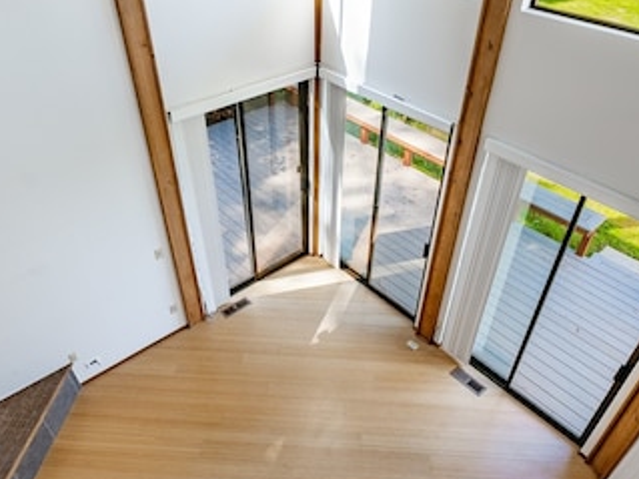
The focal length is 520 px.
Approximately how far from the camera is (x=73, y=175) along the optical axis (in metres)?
3.84

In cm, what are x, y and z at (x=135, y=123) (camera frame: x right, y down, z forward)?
(-141, -89, 398)

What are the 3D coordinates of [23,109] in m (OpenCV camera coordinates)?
(-1.94, -0.86, 3.39)

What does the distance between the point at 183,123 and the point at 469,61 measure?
2.30m

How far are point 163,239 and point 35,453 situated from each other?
77.6 inches

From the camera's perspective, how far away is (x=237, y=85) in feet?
14.4

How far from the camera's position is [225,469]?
422cm

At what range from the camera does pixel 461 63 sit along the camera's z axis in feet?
12.3

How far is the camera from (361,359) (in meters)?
5.12

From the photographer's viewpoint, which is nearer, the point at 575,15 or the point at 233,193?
the point at 575,15

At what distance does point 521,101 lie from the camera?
3494 millimetres

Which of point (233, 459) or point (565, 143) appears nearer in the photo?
point (565, 143)

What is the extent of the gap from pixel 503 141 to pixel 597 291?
8.55 feet

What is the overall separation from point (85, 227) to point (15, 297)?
73 centimetres

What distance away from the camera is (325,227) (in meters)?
6.08

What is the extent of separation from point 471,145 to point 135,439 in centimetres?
365

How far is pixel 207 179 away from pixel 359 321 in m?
2.16

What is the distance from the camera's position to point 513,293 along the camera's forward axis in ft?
15.5

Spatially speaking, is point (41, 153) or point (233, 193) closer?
point (41, 153)

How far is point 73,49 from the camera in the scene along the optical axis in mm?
3418

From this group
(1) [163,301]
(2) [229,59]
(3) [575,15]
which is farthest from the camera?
(1) [163,301]

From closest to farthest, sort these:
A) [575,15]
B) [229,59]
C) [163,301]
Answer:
1. [575,15]
2. [229,59]
3. [163,301]

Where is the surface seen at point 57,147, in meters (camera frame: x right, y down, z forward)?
(-1.85, -0.65, 3.66)
